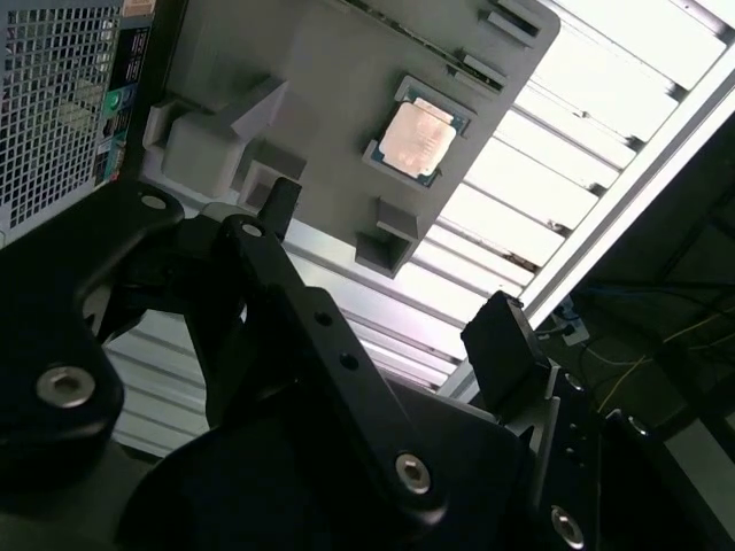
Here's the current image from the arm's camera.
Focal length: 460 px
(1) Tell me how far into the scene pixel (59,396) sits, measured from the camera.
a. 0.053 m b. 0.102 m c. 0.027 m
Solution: a
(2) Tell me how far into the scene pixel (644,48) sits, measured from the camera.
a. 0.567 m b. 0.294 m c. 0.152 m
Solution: b
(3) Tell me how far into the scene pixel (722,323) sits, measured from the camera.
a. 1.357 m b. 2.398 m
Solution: a
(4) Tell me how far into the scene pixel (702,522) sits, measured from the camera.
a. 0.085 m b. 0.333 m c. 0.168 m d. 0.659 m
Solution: a
